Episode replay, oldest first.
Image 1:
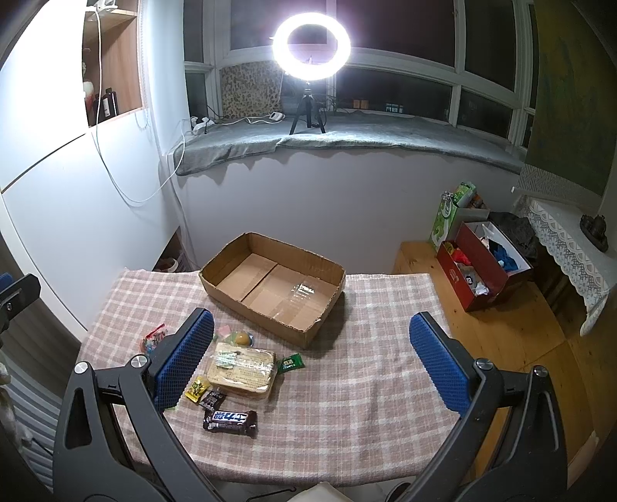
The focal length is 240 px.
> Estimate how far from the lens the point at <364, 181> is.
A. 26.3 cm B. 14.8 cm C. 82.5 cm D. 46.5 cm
C
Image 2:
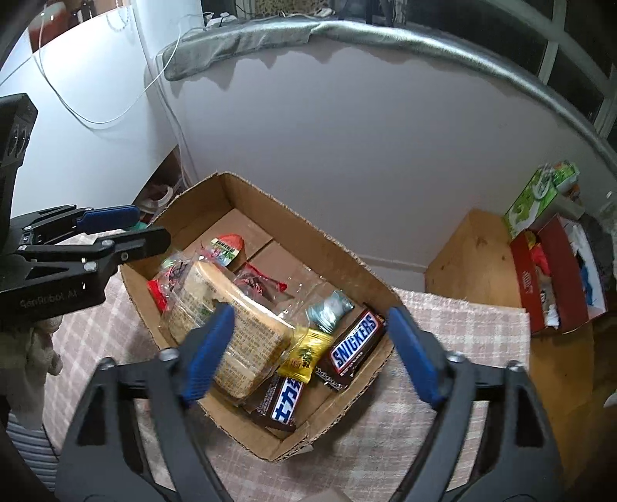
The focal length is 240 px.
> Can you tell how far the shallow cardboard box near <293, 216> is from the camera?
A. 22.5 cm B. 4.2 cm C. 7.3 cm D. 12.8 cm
A
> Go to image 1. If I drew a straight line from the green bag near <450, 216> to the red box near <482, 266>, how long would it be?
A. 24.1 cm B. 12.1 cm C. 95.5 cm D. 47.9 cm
A
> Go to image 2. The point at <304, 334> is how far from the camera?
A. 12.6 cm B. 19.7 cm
B
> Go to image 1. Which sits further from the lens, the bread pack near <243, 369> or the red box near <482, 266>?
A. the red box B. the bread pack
A
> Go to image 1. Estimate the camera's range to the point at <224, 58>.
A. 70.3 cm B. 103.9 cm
B
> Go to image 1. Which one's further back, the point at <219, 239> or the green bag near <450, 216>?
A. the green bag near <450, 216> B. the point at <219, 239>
B
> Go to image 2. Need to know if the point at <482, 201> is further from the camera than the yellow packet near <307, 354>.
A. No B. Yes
B
